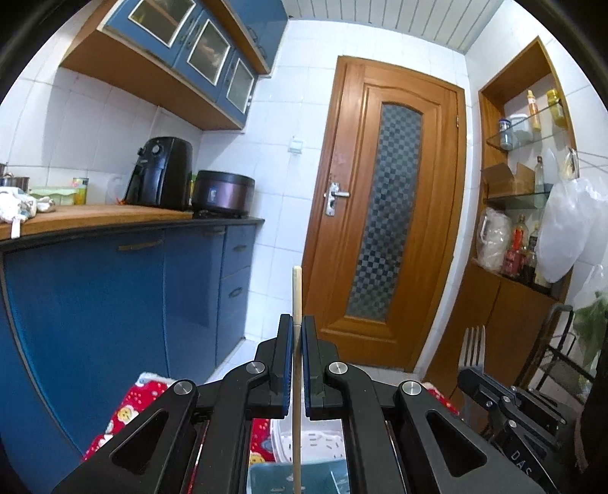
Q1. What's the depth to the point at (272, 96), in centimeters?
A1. 118.5

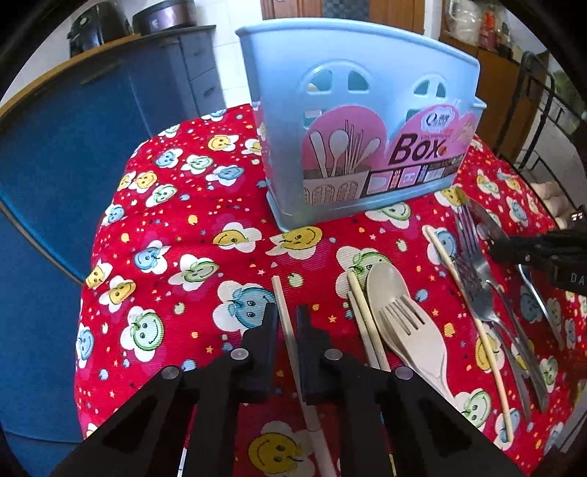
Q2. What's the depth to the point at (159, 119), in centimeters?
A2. 56.6

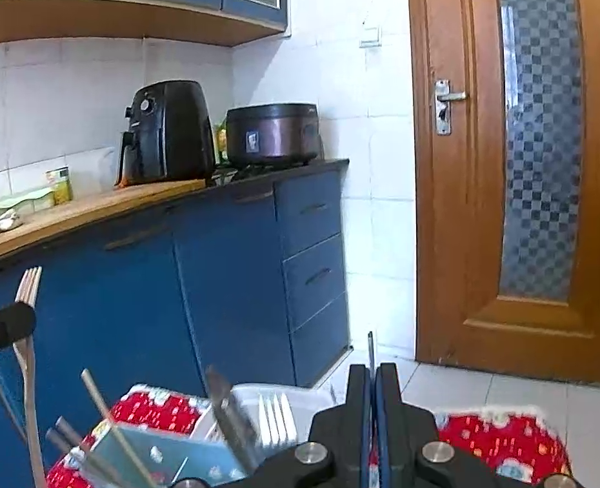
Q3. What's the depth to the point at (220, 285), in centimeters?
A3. 97.4

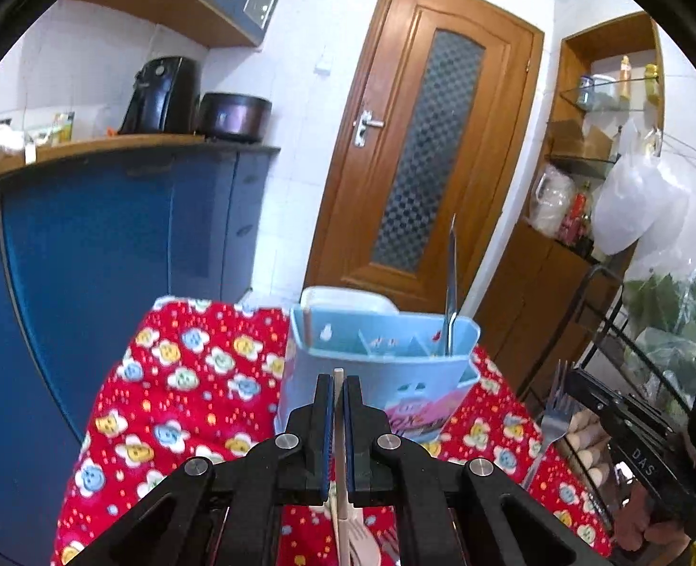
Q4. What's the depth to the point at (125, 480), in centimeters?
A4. 15.2

